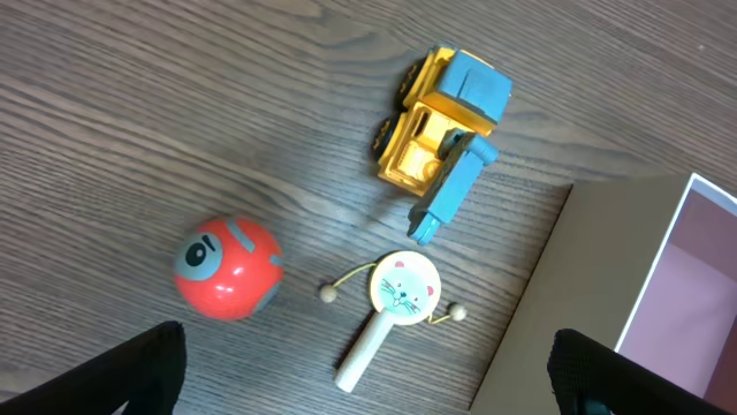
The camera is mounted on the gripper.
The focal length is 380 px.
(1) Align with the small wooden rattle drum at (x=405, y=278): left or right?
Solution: right
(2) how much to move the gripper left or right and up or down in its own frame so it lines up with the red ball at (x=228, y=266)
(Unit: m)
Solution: left by 0.075 m, then down by 0.042 m
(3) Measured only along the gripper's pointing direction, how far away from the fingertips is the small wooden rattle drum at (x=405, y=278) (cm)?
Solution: roughly 14.4 cm
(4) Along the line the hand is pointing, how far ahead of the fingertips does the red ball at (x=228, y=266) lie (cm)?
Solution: roughly 9.2 cm
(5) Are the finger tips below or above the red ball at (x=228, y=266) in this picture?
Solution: below
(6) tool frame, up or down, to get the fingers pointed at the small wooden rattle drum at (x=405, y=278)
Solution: down
